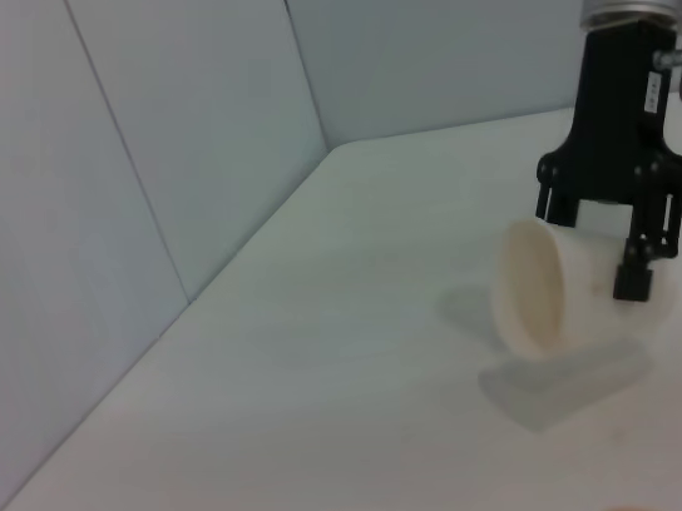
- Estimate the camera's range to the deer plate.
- not in this picture
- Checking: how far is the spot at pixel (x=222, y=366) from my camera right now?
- around 58.0 cm
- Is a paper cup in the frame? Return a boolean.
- true
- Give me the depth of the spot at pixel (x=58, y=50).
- around 56.2 cm
